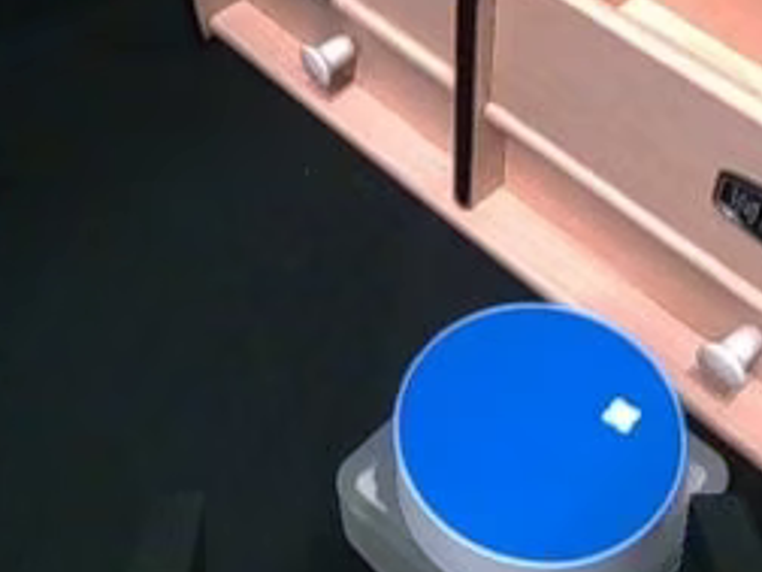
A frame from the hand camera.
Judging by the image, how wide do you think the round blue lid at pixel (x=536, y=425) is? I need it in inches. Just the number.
2.1
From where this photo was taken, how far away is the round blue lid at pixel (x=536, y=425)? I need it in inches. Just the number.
8.7
